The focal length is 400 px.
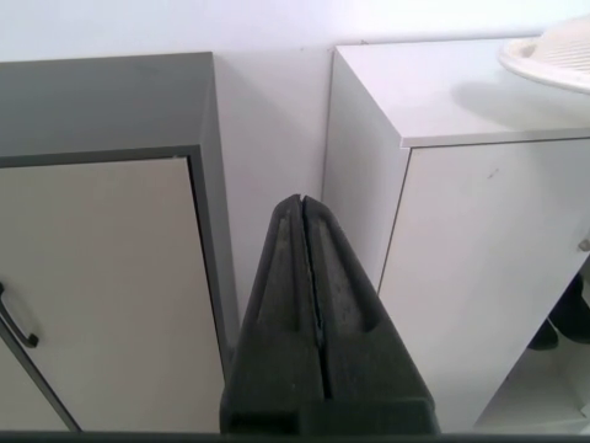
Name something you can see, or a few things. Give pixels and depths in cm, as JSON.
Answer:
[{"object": "cabinet door", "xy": [504, 257], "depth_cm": 45.0}]

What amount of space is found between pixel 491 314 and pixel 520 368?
0.42 m

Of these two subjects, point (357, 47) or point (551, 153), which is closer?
point (551, 153)

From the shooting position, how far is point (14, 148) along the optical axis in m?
0.32

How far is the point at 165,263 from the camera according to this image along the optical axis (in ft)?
1.29

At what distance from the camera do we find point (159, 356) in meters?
0.49

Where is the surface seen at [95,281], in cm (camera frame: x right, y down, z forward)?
(-20.6, 6.2, 39.6)

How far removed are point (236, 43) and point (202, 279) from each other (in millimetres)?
315

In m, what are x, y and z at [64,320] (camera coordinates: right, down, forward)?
(-0.258, 0.111, 0.427)

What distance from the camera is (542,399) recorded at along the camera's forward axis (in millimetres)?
784

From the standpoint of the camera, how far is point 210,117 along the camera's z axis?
43.9 centimetres

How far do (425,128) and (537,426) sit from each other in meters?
0.71

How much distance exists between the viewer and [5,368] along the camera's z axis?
0.47 meters

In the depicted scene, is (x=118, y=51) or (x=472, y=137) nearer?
(x=472, y=137)

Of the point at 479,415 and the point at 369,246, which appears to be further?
the point at 479,415

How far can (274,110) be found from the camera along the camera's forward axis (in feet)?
1.93

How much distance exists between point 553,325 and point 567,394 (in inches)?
8.57

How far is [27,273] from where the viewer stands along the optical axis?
1.242 feet
